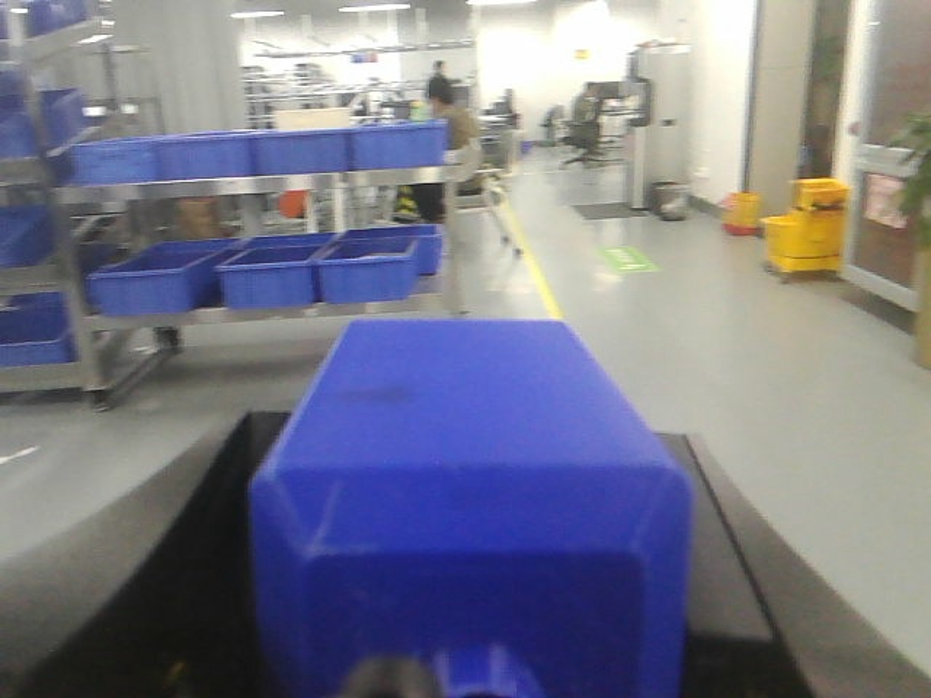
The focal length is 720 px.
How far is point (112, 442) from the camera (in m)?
2.445
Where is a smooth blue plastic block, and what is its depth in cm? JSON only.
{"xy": [463, 490], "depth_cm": 7.2}
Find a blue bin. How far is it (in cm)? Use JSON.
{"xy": [282, 151], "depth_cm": 236.0}
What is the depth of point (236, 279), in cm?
238.8
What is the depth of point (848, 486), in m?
2.055
